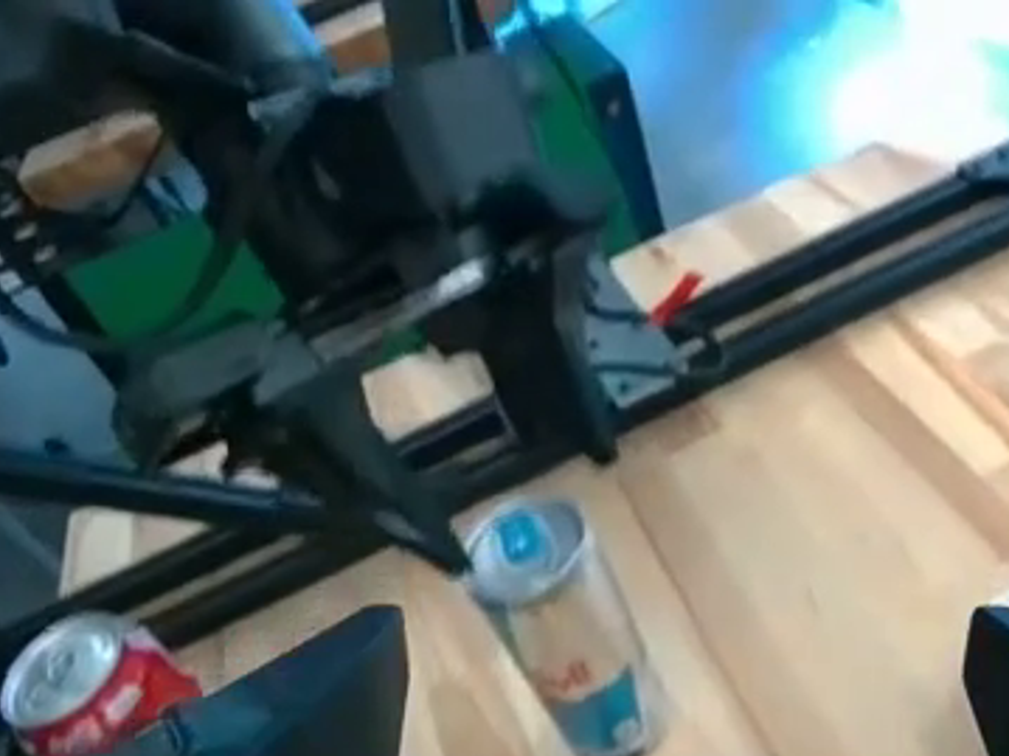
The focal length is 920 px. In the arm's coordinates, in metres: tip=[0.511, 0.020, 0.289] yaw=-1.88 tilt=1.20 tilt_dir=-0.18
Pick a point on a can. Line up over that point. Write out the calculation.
Can: at (546, 591)
Where the gripper would land: below the picture
Gap right in the picture ≈ -0.089 m
Gap up in the picture ≈ 0.152 m
Picture right, in the arm's axes = (cos(yaw), sin(yaw)) = (cos(-1.88), sin(-1.88)) = (-0.304, -0.953)
Picture up, in the arm's axes = (-sin(yaw), cos(yaw)) = (0.953, -0.304)
Move = gap right * picture right + gap up * picture up = -0.089 * (-0.304, -0.953) + 0.152 * (0.953, -0.304) = (0.172, 0.039) m
Target = tip + move = (0.511, 0.020) + (0.172, 0.039) = (0.683, 0.059) m
Length of the move = sqrt(0.172^2 + 0.039^2) = 0.176 m
Lined up before moving (within 0.02 m)? 0.176 >= 0.02, so no
